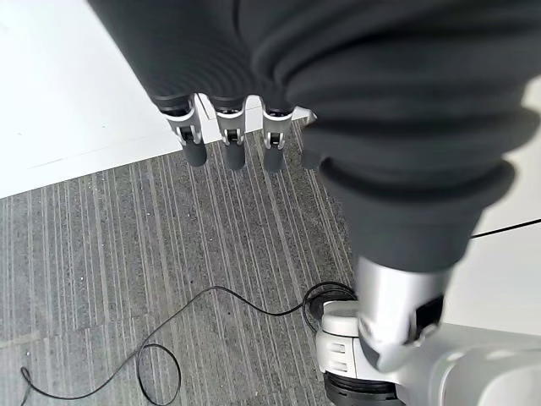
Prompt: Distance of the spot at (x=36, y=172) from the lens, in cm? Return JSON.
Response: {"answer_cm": 75.3}

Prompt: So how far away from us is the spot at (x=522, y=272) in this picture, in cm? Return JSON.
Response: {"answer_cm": 34.1}

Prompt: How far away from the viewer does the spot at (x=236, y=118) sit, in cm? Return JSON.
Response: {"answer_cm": 15.2}

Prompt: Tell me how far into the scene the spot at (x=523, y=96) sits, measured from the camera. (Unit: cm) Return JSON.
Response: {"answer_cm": 5.0}

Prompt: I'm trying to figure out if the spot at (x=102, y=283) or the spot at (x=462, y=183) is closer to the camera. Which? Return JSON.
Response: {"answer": "spot at (x=462, y=183)"}

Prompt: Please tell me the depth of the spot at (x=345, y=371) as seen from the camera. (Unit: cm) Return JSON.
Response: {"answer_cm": 23.5}

